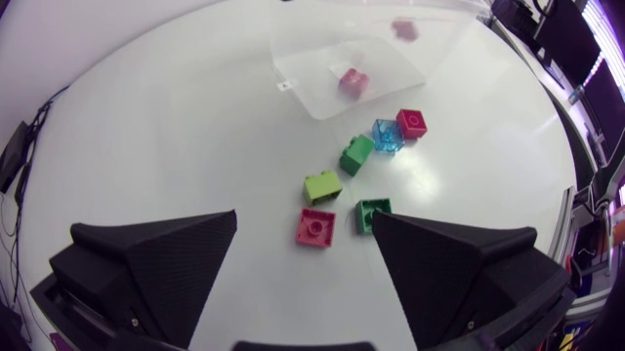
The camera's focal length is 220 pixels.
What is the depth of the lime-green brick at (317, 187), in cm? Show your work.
Actual size ≈ 3.3 cm
Edge pixels: (304, 192), (339, 181)
Size in pixels = √((339 - 304)² + (192 - 181)²) = 37 px
Distance from the camera = focal length · actual size / size in pixels = 220 · 3.3 / 37 = 19.6 cm
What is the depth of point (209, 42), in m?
0.340
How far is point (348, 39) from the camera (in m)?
0.161
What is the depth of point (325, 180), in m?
0.200
